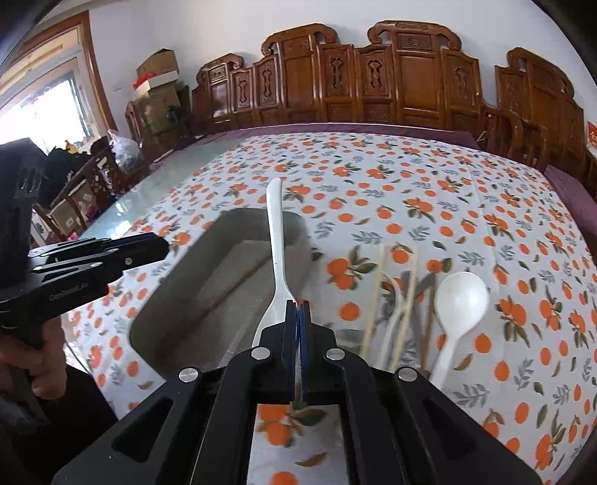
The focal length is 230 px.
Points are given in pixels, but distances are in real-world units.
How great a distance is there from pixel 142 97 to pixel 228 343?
7.101ft

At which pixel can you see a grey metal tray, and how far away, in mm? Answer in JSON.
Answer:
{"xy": [179, 284], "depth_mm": 234}

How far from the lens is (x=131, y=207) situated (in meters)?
0.56

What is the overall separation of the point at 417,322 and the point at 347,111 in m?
1.27

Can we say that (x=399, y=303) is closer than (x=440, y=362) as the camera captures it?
No

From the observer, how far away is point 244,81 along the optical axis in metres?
1.28

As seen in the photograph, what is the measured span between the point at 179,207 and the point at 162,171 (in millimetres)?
446

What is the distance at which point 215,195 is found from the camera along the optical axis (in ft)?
1.49

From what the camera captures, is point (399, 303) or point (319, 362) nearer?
point (319, 362)

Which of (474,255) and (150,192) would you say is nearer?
(474,255)

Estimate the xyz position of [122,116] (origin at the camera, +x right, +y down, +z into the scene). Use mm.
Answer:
(-1644, -1274, 1405)

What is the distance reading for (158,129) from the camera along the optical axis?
145.2cm

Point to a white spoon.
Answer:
[277,239]

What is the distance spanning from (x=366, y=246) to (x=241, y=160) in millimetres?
466

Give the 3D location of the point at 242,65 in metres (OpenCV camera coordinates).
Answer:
(-0.394, -1.332, 1.212)

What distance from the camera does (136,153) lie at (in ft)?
4.67

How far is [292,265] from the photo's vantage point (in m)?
0.23

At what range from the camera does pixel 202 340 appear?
0.702ft

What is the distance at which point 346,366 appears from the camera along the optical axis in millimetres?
71
